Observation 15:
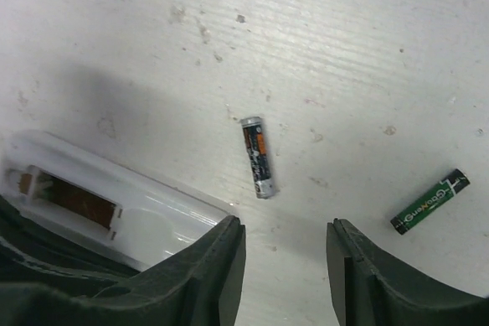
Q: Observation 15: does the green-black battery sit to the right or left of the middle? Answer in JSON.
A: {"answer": "right"}
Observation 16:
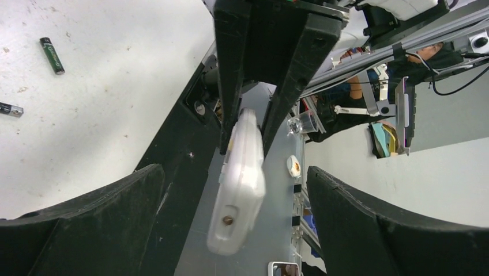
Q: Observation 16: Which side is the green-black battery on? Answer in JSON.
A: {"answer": "left"}
